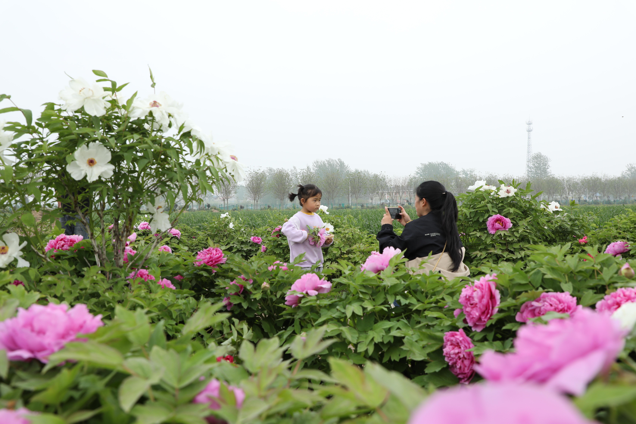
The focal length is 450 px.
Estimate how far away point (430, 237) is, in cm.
276.6
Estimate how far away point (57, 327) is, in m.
1.053
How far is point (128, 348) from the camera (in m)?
1.081
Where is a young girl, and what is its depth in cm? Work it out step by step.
Location: (301, 227)
Edge pixels: (305, 184), (306, 269)
Size in pixels = √((306 − 305)² + (269 − 184)²) = 85 px
Actual size ≈ 72.7 cm
Distance = focal length × actual size ÷ size in pixels = 450 × 72.7 ÷ 85 = 384.9 cm
